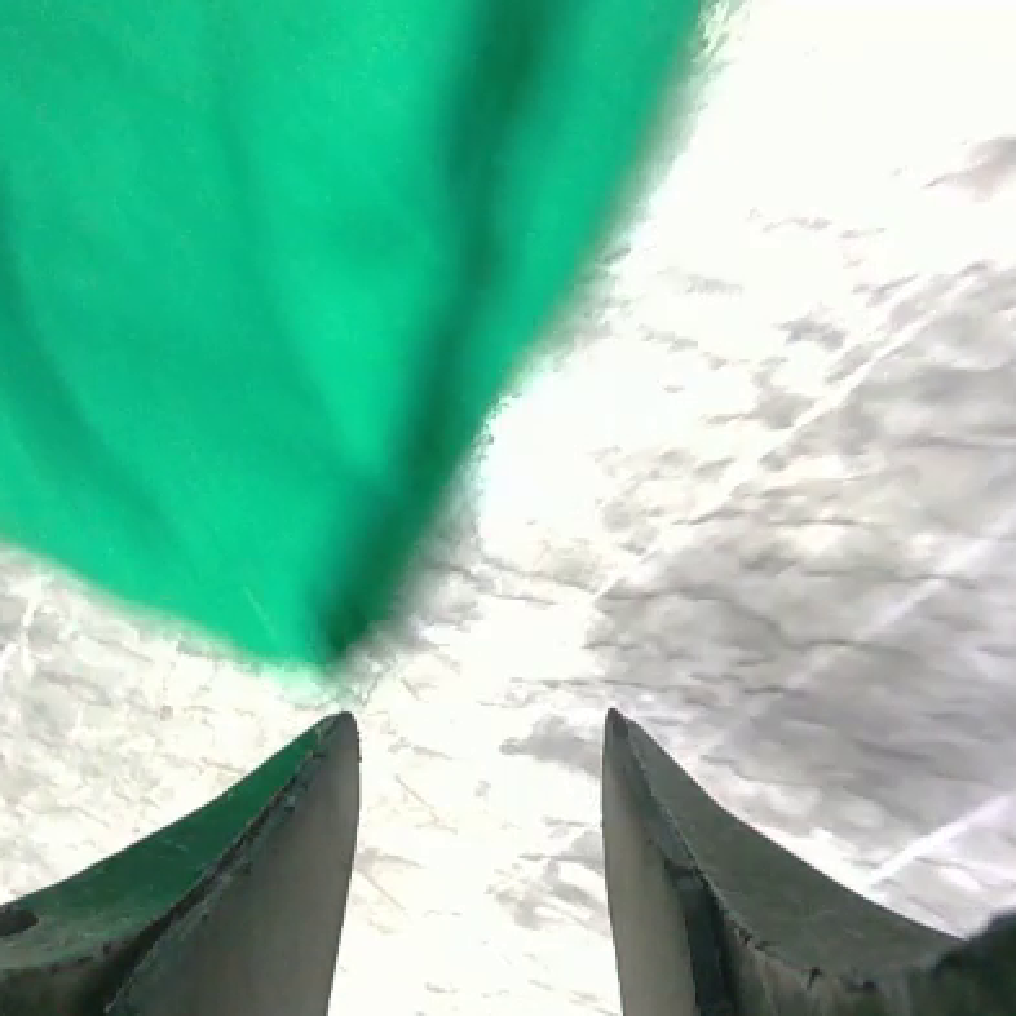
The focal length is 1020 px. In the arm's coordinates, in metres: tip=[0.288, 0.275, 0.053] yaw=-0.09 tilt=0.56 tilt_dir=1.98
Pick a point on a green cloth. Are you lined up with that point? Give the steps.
Green cloth: pixel (171, 290)
Where the gripper would land: (551, 631)
Error right in the image ≈ -0.069 m
Error up in the image ≈ 0.059 m
Image right, in the arm's axes = (cos(yaw), sin(yaw)) = (cos(-0.09), sin(-0.09)) = (0.996, -0.090)
Image up, in the arm's axes = (-sin(yaw), cos(yaw)) = (0.090, 0.996)
Move = error right × image right + error up × image up = -0.069 × (0.996, -0.090) + 0.059 × (0.090, 0.996) = (-0.063, 0.065) m
Goal = tip + move = (0.288, 0.275) + (-0.063, 0.065) = (0.225, 0.340) m
Distance to move = √((-0.063)² + 0.065²) = 0.091 m
Lined up (within 0.02 m)? 0.091 ≥ 0.02, so no
